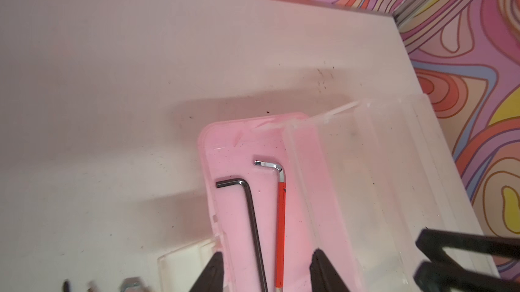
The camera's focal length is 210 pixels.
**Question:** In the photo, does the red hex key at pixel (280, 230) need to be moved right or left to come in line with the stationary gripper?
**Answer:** left

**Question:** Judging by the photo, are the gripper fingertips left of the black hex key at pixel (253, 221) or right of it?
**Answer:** right

